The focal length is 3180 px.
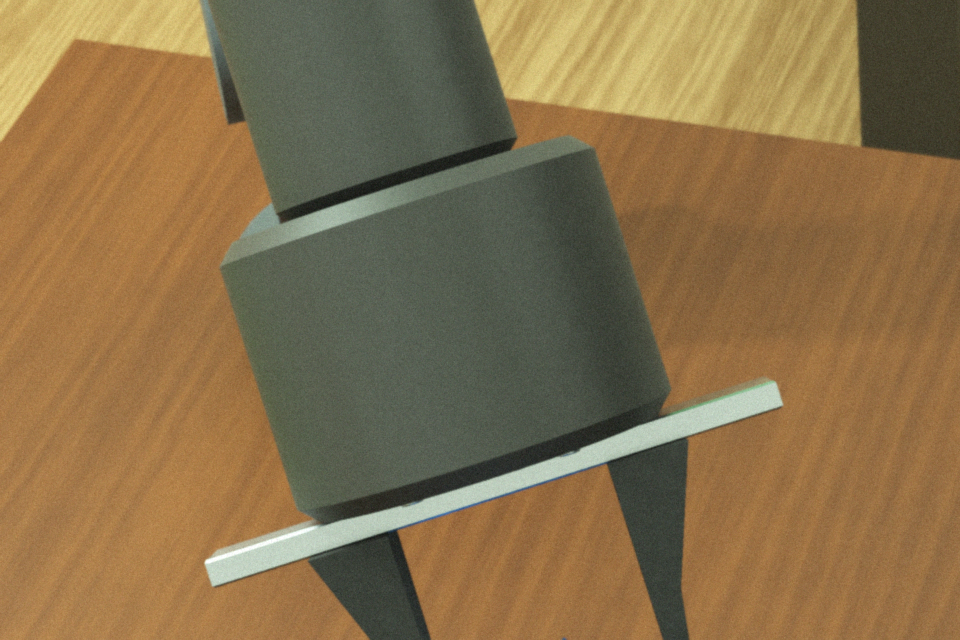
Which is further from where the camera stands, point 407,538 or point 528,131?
point 528,131

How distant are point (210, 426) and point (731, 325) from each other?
187 millimetres

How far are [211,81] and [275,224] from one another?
14.5cm

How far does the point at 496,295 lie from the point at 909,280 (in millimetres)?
520

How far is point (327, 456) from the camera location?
2.116 feet

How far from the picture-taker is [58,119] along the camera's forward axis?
1255 millimetres

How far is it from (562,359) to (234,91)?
0.411 metres

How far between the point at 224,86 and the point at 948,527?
0.904ft

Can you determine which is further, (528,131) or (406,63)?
(528,131)

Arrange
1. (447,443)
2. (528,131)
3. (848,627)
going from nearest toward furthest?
(447,443)
(848,627)
(528,131)

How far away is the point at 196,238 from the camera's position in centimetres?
119.1

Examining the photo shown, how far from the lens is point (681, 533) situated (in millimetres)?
657

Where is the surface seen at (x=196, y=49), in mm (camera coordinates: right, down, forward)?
(-225, -215, 2528)

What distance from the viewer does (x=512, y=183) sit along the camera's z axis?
63.7 centimetres

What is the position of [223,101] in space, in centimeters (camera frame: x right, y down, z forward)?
(-8.4, -7.2, 104.2)

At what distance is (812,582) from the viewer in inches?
40.41

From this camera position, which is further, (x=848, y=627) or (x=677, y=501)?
(x=848, y=627)

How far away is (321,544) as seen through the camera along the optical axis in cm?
66.2

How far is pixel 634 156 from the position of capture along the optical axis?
120.0cm

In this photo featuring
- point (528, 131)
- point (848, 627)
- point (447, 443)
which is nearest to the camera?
point (447, 443)

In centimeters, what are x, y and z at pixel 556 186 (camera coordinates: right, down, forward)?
(1.5, -2.7, 64.4)

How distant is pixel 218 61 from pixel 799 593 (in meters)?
0.253

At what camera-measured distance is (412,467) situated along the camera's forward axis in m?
0.634
